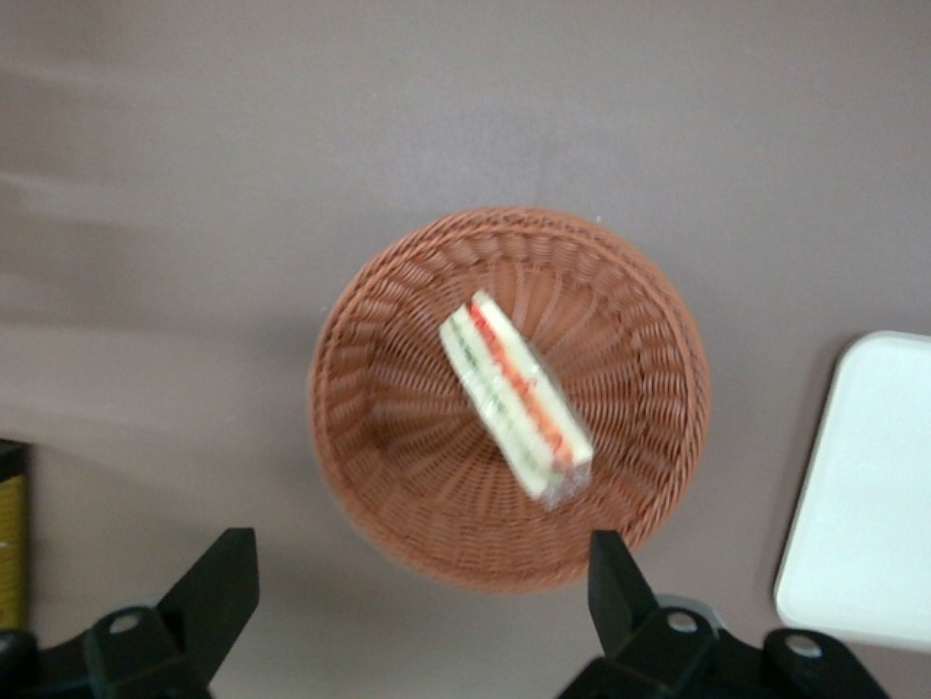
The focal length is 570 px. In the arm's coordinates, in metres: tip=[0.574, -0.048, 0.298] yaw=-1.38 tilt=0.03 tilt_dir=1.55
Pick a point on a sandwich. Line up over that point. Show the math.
Sandwich: at (518, 401)
Going straight down, the gripper lands at: (459, 378)
Error right in the image: about 0.039 m
Error up in the image: about -0.010 m
Image right, in the arm's axes = (cos(yaw), sin(yaw)) = (cos(-1.38), sin(-1.38)) = (0.190, -0.982)
Image up, in the arm's axes = (-sin(yaw), cos(yaw)) = (0.982, 0.190)
Move = error right * image right + error up * image up = 0.039 * (0.190, -0.982) + (-0.010) * (0.982, 0.190) = (-0.002, -0.040) m
New position = tip + move = (0.574, -0.048) + (-0.002, -0.040) = (0.572, -0.088) m
Distance to move = sqrt((-0.002)^2 + (-0.040)^2) = 0.040 m
Lined up before moving (within 0.02 m)? 0.040 >= 0.02, so no
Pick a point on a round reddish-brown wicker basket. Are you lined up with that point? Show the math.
Round reddish-brown wicker basket: at (381, 488)
Going straight down, the gripper lands at: (459, 378)
Error right in the image: about -0.065 m
Error up in the image: about -0.096 m
Image right, in the arm's axes = (cos(yaw), sin(yaw)) = (cos(-1.38), sin(-1.38)) = (0.190, -0.982)
Image up, in the arm's axes = (-sin(yaw), cos(yaw)) = (0.982, 0.190)
Move = error right * image right + error up * image up = -0.065 * (0.190, -0.982) + (-0.096) * (0.982, 0.190) = (-0.107, 0.046) m
New position = tip + move = (0.574, -0.048) + (-0.107, 0.046) = (0.467, -0.002) m
Distance to move = sqrt((-0.107)^2 + 0.046^2) = 0.116 m
Lined up (within 0.02 m)? 0.116 >= 0.02, so no
